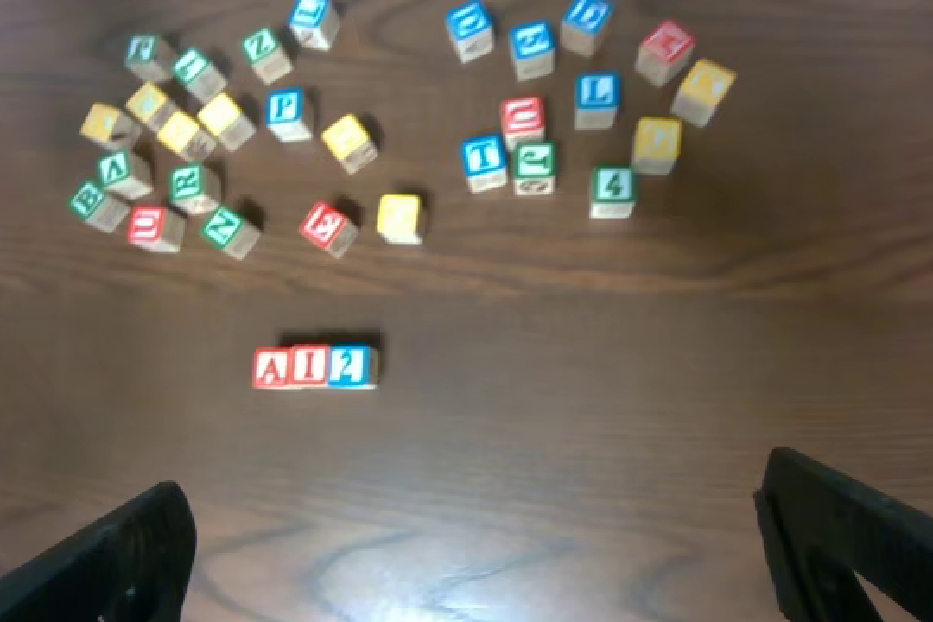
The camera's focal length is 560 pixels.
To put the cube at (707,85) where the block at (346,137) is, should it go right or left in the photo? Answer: Left.
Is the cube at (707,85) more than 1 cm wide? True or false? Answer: True.
